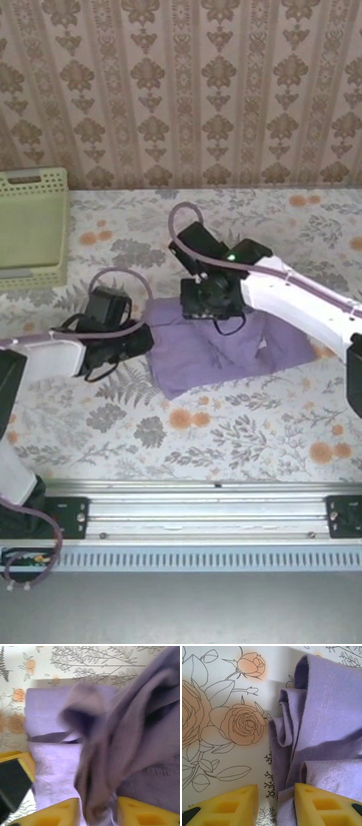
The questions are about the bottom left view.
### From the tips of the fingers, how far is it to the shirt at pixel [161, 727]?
92 mm.

